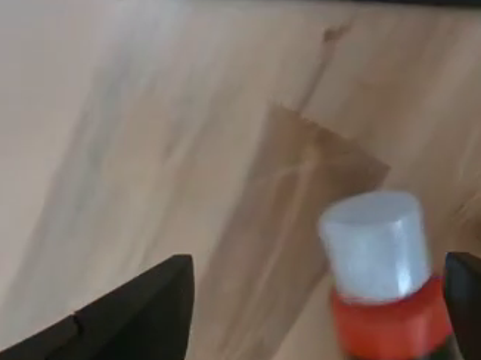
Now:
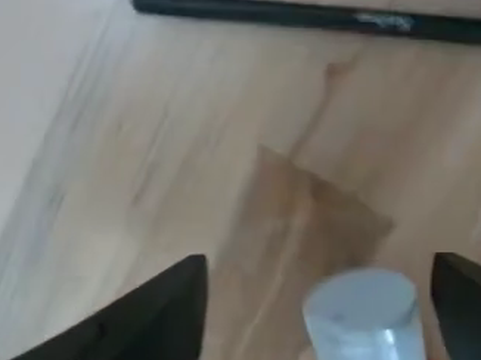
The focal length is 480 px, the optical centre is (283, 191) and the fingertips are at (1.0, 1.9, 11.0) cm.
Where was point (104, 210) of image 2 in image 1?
[137, 167]
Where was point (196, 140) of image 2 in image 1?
[216, 101]
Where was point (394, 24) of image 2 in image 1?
out of view
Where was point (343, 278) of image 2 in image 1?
[351, 200]
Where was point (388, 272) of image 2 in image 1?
[391, 192]
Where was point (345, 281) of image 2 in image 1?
[354, 200]
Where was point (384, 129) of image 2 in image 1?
[376, 83]
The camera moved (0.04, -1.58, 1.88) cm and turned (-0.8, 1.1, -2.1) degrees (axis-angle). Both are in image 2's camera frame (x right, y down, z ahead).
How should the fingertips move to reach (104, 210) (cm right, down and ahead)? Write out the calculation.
Same point in image 1: (137, 167)
Lens distortion: small
Corrected for the turn = (137, 167) rotated by (0.8, -1.1, 2.1) degrees = (128, 155)
Shift in y = 155 - 210 = -55 px
Pixels from centre = 155 - 191 = -36 px
Depth = (focal length · move down - pixels from centre · move ahead) / shift = (480 · (-1.58) - (-36) · 1.88) / (-55) = (-758.4 - (-67.68)) / (-55) = -690.72 / (-55) = 12.6 cm
Right of the camera = (x - centre x) · depth / focal length = (104 - 283) · 12.6 / 480 = -4.7 cm
Down from the camera = (y - centre y) · depth / focal length = (210 - 191) · 12.6 / 480 = 0.5 cm
From the fingertips = (right, down, depth) - fingertips = (-4.7, 0.5, 12.6) - (1.0, 1.9, 11.0) = (-5.7, -1.4, 1.6) cm
Would closing now pinch that exact spot? no
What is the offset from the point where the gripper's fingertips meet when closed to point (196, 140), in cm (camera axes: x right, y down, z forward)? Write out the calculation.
Same point in image 1: (216, 101)
Lens distortion: small
Corrected for the turn = (216, 101) rotated by (0.8, -1.1, 2.1) degrees = (210, 91)
Shift in y = 91 - 140 = -49 px
Pixels from centre = 91 - 191 = -100 px
Depth = (focal length · move down - pixels from centre · move ahead) / shift = (480 · (-1.58) - (-100) · 1.88) / (-49) = (-758.4 - (-188)) / (-49) = -570.4 / (-49) = 11.6 cm
Right of the camera = (x - centre x) · depth / focal length = (196 - 283) · 11.6 / 480 = -2.1 cm
Down from the camera = (y - centre y) · depth / focal length = (140 - 191) · 11.6 / 480 = -1.2 cm
From the fingertips = (right, down, depth) - fingertips = (-2.1, -1.2, 11.6) - (1.0, 1.9, 11.0) = (-3.1, -3.1, 0.6) cm
Would closing now pinch that exact spot? no
